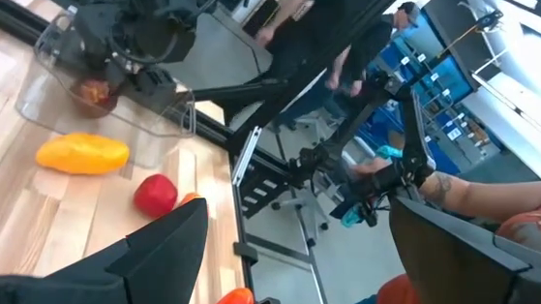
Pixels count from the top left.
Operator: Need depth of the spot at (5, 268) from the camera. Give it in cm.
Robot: about 33.6 cm
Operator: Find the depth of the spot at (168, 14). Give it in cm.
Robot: about 35.9 cm
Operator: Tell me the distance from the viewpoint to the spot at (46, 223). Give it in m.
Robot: about 0.395 m
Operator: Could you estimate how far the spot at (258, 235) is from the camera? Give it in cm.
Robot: about 213.0 cm
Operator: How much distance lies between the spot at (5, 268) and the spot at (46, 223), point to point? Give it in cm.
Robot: about 6.9 cm
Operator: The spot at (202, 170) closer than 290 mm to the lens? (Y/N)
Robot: N
